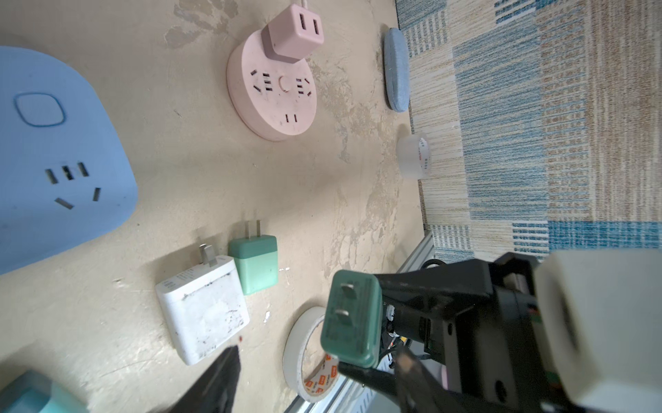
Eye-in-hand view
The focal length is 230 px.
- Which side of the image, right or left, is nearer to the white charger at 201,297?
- left
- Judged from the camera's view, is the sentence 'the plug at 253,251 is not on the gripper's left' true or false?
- false
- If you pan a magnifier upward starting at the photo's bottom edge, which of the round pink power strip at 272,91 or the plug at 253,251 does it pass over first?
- the plug
